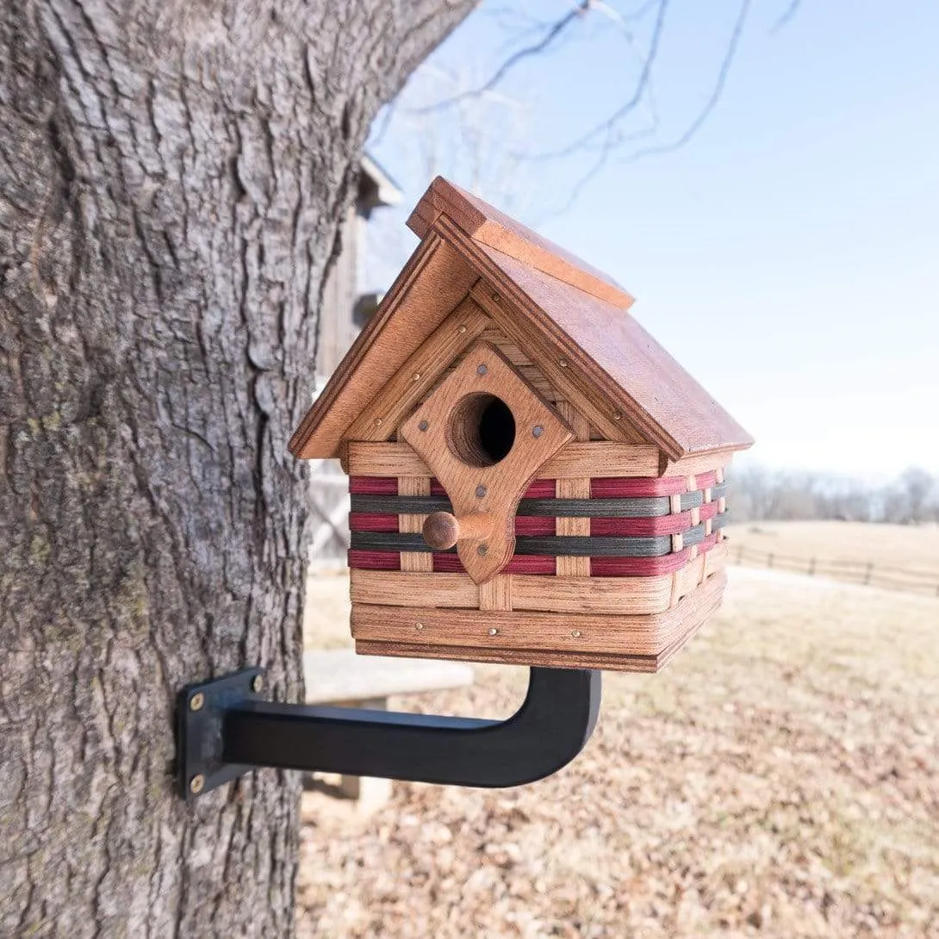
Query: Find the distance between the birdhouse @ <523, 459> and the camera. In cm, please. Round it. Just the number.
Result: 71
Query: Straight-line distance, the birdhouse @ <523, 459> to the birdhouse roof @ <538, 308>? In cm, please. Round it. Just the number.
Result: 8
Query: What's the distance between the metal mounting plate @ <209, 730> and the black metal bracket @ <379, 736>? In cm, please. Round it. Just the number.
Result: 12
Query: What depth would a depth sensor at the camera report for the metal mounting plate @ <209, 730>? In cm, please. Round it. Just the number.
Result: 86
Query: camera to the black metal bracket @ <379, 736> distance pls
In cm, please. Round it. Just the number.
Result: 83
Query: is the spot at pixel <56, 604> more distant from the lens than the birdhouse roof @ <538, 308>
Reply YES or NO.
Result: YES.
